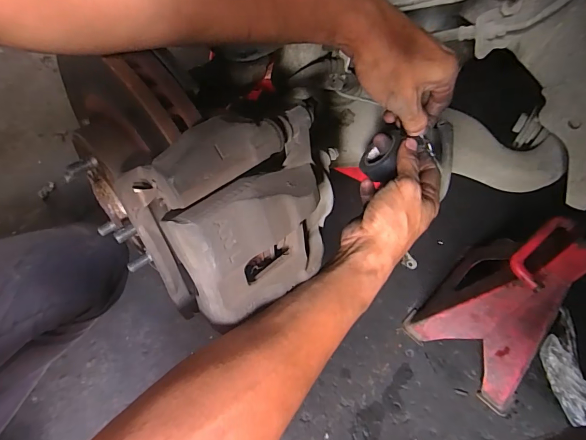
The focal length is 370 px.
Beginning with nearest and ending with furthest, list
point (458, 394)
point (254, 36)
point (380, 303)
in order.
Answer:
point (254, 36)
point (458, 394)
point (380, 303)

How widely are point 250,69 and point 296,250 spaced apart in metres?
0.166

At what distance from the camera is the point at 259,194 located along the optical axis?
0.251 m

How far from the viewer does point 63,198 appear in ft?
2.739

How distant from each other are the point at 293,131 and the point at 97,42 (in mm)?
136

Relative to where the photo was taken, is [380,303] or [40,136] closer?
[380,303]

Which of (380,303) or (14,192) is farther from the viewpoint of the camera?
(14,192)

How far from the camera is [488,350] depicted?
0.613 metres

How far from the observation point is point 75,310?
1.523 feet

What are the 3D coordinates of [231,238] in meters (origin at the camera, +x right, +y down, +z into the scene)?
(-0.041, 0.012, 0.248)

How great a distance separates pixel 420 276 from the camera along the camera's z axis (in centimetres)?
76.7

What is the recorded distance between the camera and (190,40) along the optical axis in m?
0.246

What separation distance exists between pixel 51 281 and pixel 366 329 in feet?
1.701

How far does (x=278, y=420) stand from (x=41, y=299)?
35.6 cm

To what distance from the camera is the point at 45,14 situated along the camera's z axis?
0.205 metres

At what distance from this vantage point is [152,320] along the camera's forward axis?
0.686m

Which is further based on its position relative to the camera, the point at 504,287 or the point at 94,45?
the point at 504,287

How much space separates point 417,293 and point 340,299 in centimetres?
50.4

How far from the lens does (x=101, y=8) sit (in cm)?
20.8

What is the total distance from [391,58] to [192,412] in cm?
28.6

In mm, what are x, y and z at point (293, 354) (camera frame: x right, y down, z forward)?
(0, 93, 258)

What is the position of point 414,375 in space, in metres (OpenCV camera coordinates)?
(0.213, 0.273, 0.658)

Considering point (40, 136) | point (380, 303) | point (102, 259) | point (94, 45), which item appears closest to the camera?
point (94, 45)
